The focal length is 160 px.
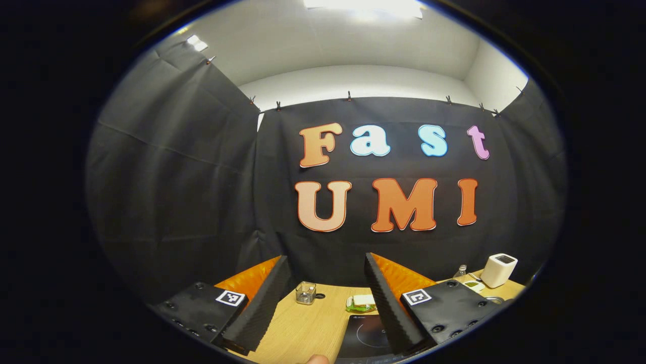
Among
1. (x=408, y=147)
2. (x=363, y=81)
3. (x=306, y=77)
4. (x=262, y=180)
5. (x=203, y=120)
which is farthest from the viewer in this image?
(x=306, y=77)

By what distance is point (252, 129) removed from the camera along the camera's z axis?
971 millimetres

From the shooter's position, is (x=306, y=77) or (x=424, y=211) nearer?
(x=424, y=211)

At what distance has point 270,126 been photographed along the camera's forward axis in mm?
1069

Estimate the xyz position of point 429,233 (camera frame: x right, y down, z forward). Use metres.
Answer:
(0.572, 0.300, 0.696)

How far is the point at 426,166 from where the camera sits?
0.764 m

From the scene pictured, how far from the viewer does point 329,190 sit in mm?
887

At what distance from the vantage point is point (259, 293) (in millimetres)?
75

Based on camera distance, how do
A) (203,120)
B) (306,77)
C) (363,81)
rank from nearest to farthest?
(203,120) → (363,81) → (306,77)

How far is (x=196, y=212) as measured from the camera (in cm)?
48.6

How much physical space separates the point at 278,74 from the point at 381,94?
173.1cm

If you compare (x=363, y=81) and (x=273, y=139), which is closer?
(x=273, y=139)

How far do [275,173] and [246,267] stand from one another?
26.74 inches

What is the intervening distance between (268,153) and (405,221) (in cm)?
95.6

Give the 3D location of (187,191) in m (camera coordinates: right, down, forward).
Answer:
(-0.519, 0.029, 0.459)

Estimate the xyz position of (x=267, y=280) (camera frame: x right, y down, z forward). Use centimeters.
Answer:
(-4.1, 7.9, 9.3)

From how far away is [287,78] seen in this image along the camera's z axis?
5.572 ft

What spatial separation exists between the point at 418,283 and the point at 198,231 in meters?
0.704

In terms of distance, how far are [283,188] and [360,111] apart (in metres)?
0.754

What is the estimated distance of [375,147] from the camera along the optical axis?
867mm

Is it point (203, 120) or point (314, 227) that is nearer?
point (203, 120)

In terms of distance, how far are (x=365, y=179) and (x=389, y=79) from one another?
1501mm

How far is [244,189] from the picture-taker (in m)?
0.855
